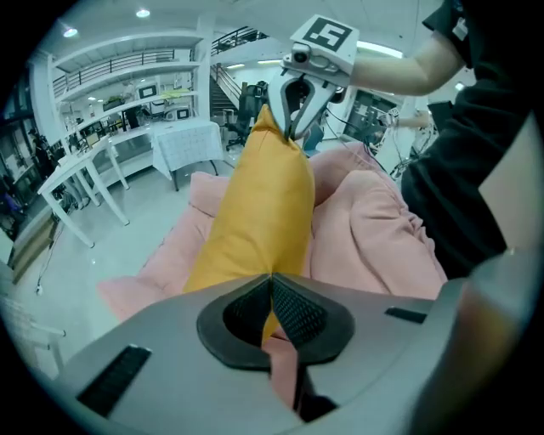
(1) What is the distance between the camera and the surface at (161, 240)? Roughly is fine. Write numbers in words.
Solution: Eight hundred seventy-one millimetres
(2) Need depth of the surface at (168, 148) from the camera. Roughly is fine. Write numbers in words.
Solution: Nine hundred eight millimetres
(3) If I'm looking through this camera, how far away is the surface at (220, 161)? Roughly is fine. Write numbers in words.
Solution: One thousand eight hundred forty-two millimetres
(4) For this image, determine the depth of the surface at (178, 194). Roughly is fine. Write numbers in words.
Solution: One thousand two hundred forty millimetres
(5) Guess how far the surface at (170, 207) is from the lens. Roughly is fine. Write numbers in words.
Solution: One thousand one hundred one millimetres
(6) Would you say the surface at (307, 101) or the surface at (251, 119) is farther from the camera?
Solution: The surface at (251, 119)
(7) How far apart are the surface at (161, 240) and the surface at (220, 161) in real space, point to point? Roughly is fine. Write numbers in words.
Solution: One thousand four hundred thirty-one millimetres
